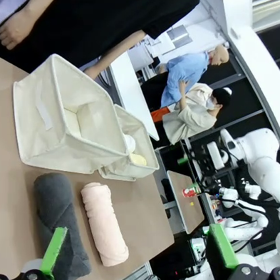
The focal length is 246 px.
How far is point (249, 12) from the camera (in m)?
3.100
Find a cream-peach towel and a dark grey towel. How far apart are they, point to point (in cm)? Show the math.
Cream-peach towel: at (105, 221), depth ~ 58.7 cm
Dark grey towel: at (58, 208), depth ~ 43.6 cm
Difference across the image ~ 9.0 cm
Depth difference = 58.7 - 43.6 = 15.1 cm
Total distance = sqrt(difference across the image**2 + depth difference**2) = sqrt(9.0**2 + 15.1**2) = 17.6 cm
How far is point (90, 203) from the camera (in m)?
0.601
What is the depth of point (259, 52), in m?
3.555
